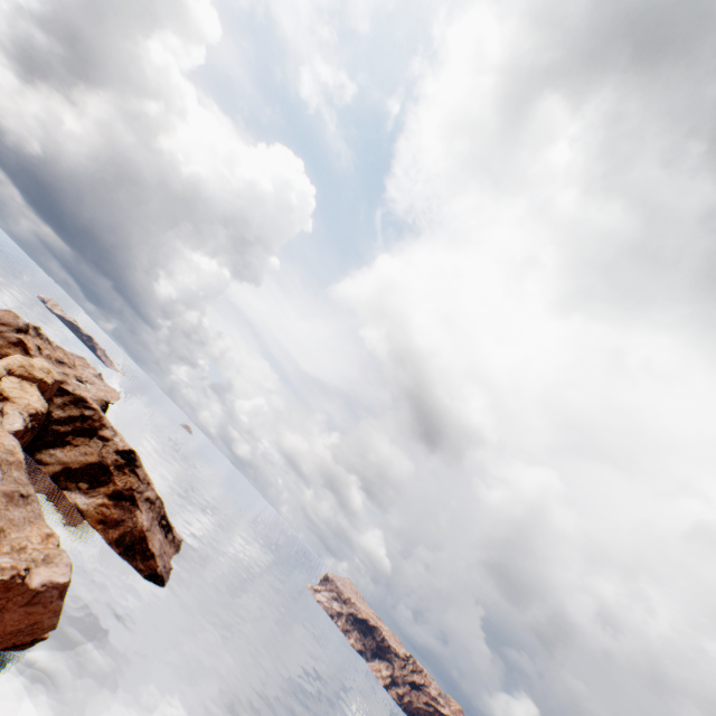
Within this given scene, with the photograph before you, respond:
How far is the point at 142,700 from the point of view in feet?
116

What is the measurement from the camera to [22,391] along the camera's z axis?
47781 millimetres

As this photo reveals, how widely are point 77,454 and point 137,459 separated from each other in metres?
8.25

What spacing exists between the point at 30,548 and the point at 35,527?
3.12 m

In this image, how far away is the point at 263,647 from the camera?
7138 cm

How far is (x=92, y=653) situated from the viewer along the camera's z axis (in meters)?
34.8

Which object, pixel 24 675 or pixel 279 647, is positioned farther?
pixel 279 647

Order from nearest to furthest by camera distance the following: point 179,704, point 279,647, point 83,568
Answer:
1. point 179,704
2. point 83,568
3. point 279,647

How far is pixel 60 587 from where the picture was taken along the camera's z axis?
85.5ft

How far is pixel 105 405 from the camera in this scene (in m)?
66.8

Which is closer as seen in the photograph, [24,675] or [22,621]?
[22,621]

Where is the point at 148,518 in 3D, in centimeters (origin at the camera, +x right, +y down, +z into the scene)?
(-3435, 2629, 5862)

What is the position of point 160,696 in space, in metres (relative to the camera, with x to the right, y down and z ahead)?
(-20.91, 35.83, 37.91)

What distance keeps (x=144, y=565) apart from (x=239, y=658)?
75.0 ft

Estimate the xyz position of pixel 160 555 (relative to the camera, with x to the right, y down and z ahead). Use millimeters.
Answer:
(-31749, 31749, 57562)

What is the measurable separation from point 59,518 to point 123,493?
9853 millimetres

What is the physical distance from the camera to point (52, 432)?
185 feet

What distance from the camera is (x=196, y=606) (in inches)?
2392

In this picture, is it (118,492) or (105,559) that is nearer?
(105,559)

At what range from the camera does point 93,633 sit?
3684cm

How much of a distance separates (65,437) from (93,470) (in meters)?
7.08

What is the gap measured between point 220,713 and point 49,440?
45.5 metres

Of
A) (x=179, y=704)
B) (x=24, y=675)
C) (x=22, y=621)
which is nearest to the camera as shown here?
(x=22, y=621)
